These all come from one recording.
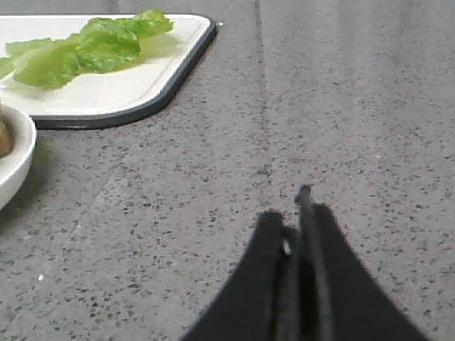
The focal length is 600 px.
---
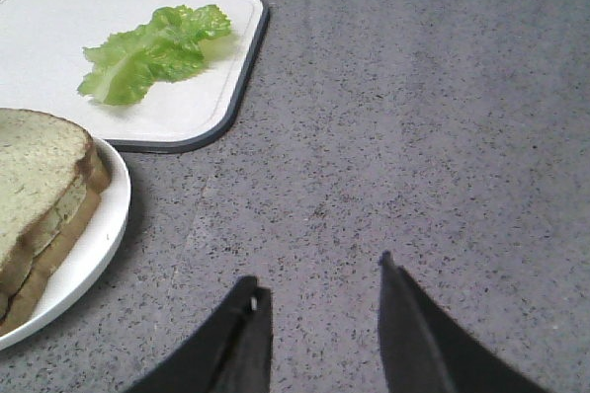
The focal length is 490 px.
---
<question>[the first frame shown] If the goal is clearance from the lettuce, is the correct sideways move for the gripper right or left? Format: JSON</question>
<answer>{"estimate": "right"}</answer>
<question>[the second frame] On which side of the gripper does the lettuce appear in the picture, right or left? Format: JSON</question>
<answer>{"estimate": "left"}</answer>
